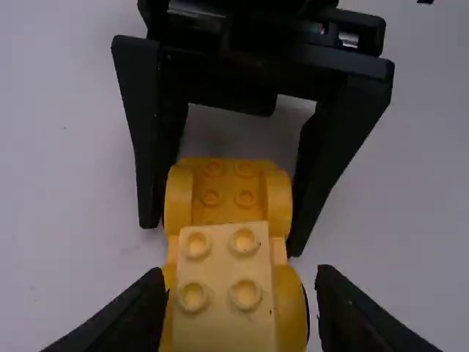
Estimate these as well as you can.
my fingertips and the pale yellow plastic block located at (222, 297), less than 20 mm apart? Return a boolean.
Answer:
true
